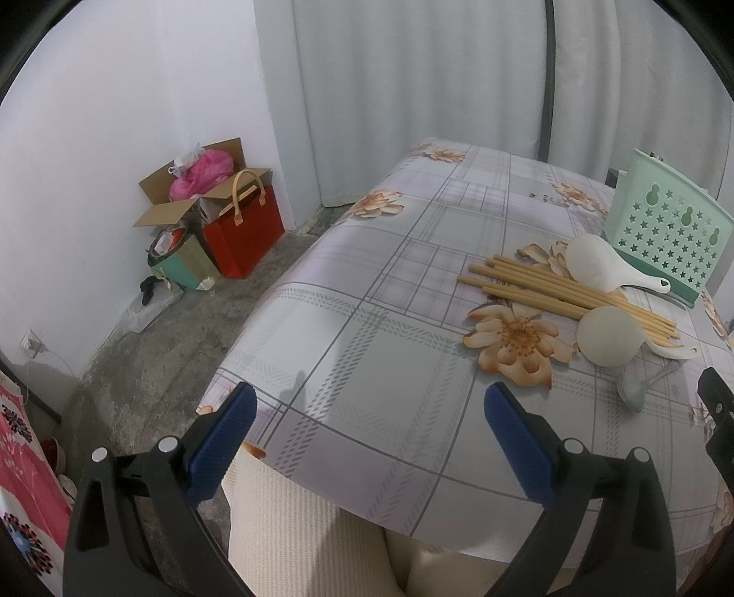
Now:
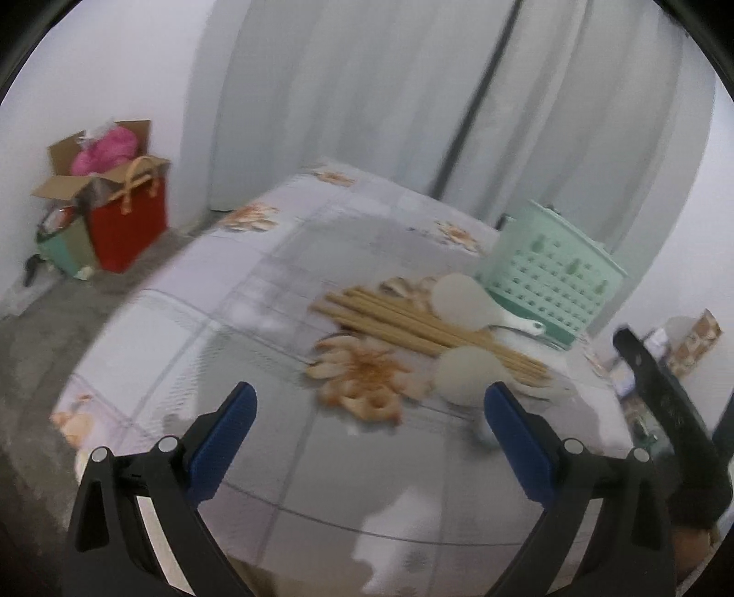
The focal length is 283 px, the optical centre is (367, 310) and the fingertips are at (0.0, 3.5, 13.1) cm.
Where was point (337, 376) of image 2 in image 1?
[492, 344]
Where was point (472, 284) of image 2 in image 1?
[601, 244]
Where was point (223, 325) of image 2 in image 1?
[376, 306]
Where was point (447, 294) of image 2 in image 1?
[579, 256]
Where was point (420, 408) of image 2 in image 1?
[568, 370]
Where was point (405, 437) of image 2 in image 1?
[557, 400]
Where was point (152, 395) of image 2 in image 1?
[309, 379]
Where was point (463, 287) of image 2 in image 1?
[593, 247]
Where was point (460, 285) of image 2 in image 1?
[590, 246]
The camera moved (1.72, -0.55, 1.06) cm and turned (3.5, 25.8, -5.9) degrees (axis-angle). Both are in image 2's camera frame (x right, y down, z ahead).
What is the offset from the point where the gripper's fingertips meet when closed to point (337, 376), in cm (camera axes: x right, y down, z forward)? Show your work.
Same point in image 1: (492, 344)
Lens distortion: too large to triangulate
Estimated depth ≈ 19.8 cm
Right of the camera = (x - centre x) · depth / focal length = (337 - 367) · 19.8 / 283 = -2.1 cm
Down from the camera = (y - centre y) · depth / focal length = (376 - 310) · 19.8 / 283 = 4.6 cm
From the fingertips = (right, down, depth) - fingertips = (-2.1, 4.6, 19.8) - (0.0, 3.5, 13.1) = (-2.1, 1.1, 6.7) cm
Would the fingertips close on that exact spot? no
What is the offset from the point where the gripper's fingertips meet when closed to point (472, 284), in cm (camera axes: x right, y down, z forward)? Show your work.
Same point in image 1: (601, 244)
Lens distortion: too large to triangulate
Estimated depth ≈ 29.6 cm
Right of the camera ≈ 11.6 cm
Down from the camera ≈ -2.9 cm
From the fingertips = (right, down, depth) - fingertips = (11.6, -2.9, 29.6) - (0.0, 3.5, 13.1) = (11.6, -6.4, 16.5) cm
Would the fingertips close on that exact spot? no
